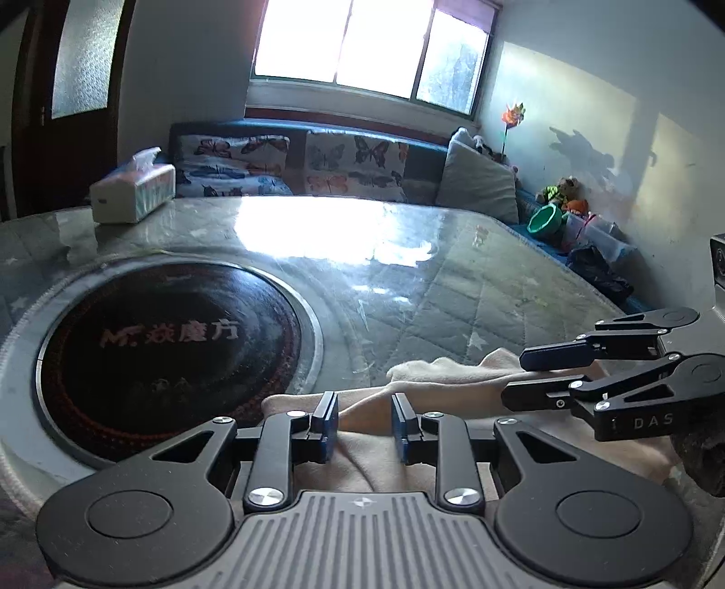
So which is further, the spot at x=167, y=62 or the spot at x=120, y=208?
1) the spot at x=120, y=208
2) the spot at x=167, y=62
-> 2) the spot at x=167, y=62
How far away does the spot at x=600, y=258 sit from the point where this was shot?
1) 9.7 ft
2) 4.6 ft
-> 2) 4.6 ft
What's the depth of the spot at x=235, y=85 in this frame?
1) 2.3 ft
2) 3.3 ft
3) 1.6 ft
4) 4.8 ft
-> 4) 4.8 ft
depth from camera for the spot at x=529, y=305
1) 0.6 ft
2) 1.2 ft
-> 2) 1.2 ft
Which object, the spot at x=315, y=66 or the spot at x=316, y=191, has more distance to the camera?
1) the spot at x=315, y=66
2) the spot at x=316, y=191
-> 1) the spot at x=315, y=66
